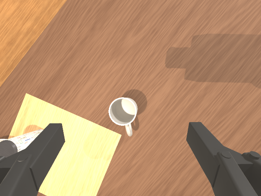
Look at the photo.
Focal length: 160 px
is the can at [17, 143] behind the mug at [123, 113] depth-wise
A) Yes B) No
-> B) No
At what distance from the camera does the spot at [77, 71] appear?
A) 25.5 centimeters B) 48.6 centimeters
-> B) 48.6 centimeters
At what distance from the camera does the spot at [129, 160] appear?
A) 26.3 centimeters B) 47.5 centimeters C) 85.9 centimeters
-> B) 47.5 centimeters
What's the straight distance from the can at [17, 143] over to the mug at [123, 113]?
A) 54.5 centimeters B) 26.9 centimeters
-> B) 26.9 centimeters
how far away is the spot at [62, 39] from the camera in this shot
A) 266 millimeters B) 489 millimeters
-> B) 489 millimeters
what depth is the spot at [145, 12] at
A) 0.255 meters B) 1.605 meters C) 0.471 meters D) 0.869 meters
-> C) 0.471 meters
